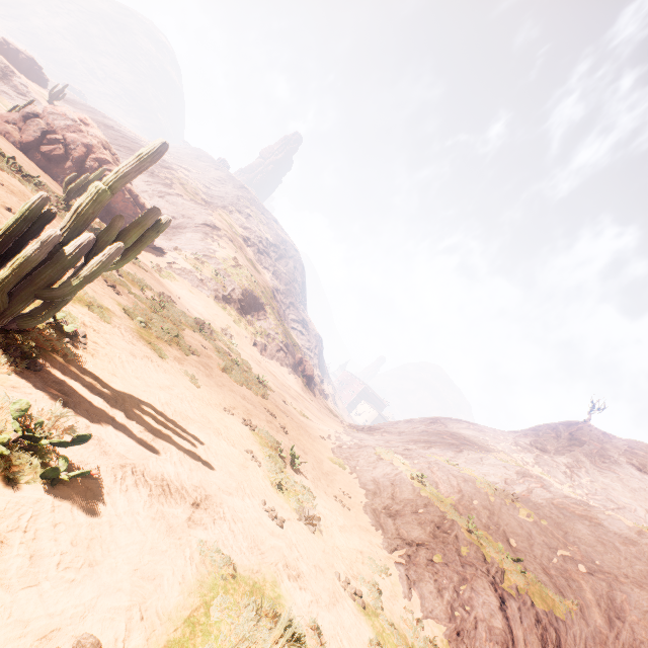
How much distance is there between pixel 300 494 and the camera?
9219mm

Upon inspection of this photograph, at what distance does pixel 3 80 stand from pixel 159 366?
63.4 metres

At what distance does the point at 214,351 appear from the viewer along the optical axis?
17.3m

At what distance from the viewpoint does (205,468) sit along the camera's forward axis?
650cm

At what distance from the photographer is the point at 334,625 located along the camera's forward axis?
552cm

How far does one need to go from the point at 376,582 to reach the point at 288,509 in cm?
291

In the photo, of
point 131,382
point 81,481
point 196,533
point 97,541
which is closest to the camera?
point 97,541

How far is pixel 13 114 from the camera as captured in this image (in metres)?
21.7

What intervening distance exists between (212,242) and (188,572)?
42360 mm

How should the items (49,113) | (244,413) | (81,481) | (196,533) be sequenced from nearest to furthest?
1. (81,481)
2. (196,533)
3. (244,413)
4. (49,113)

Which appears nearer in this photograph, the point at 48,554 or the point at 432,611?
the point at 48,554

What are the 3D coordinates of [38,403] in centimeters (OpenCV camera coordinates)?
(-390, 109, 444)

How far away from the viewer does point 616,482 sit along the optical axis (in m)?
30.7

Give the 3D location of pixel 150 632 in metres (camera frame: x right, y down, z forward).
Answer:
(-1.66, 2.95, 3.10)

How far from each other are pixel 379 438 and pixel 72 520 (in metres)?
28.6

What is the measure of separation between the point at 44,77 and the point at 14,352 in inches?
3441

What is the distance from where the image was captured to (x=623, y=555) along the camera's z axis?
13922mm

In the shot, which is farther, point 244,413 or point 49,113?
point 49,113

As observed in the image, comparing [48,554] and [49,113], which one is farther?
[49,113]

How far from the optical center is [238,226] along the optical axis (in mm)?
62656

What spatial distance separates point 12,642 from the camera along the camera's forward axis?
2.32 meters

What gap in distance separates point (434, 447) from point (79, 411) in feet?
84.4

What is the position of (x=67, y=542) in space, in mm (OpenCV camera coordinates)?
(-2522, 2144, 3184)
